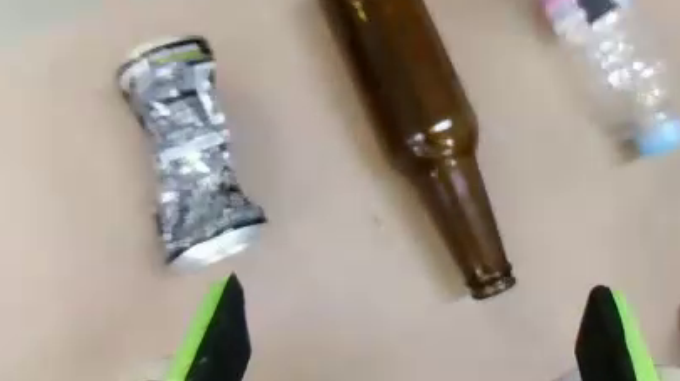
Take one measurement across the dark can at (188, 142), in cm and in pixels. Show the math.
True size ~ 11.0 cm
Edge pixels: (160, 42), (222, 258)
Size in the image = sqrt((222 - 160)**2 + (258 - 42)**2) = 225 px
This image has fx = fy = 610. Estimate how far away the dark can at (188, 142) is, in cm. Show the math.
Depth = focal length * true size / size in the image = 610 * 11.0 / 225 = 29.8 cm
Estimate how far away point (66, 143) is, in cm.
30.8
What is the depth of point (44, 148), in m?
0.304
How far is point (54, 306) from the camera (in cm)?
28.6
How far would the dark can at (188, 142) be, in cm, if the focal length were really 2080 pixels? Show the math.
Depth = focal length * true size / size in the image = 2080 * 11.0 / 225 = 101.7 cm
